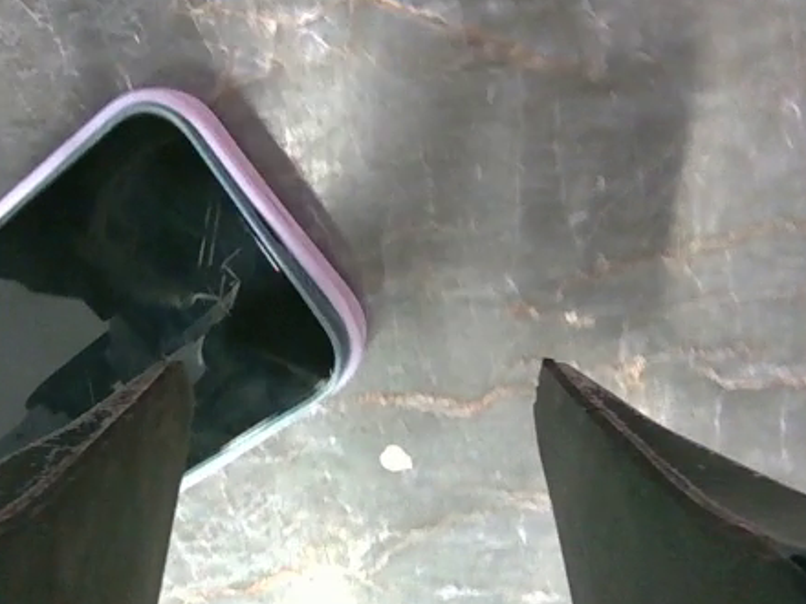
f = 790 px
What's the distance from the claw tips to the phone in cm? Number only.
6.4
